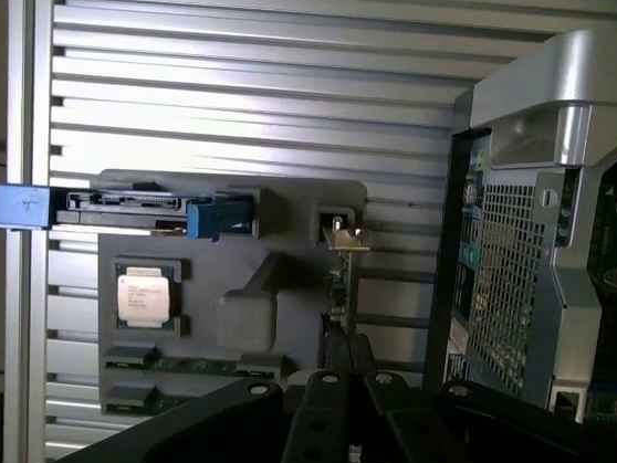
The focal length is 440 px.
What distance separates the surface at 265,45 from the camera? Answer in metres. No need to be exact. I'd say 0.34 m.
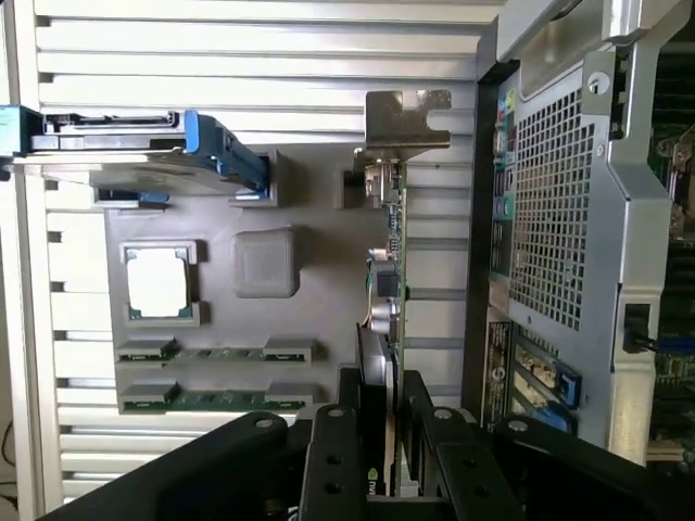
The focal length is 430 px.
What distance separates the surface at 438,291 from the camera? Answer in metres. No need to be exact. I'd say 0.34 m.
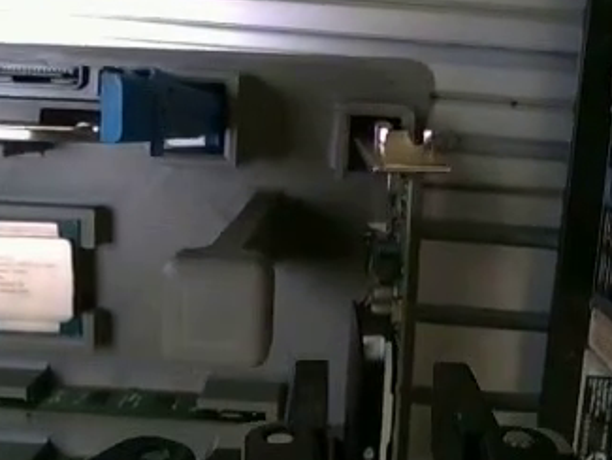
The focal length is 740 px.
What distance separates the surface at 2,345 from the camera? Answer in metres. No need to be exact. I'd say 0.34 m.
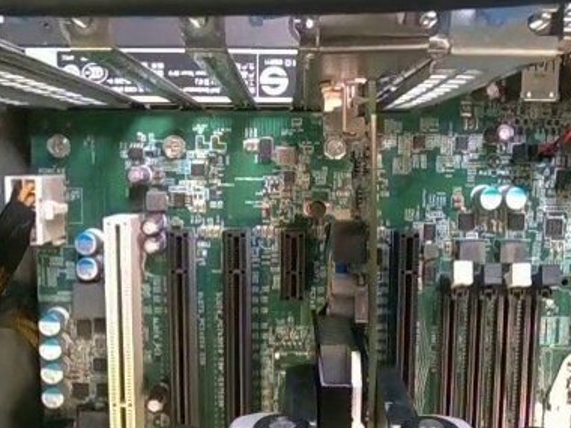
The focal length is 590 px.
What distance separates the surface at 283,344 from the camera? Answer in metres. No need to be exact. I'd say 0.22 m.
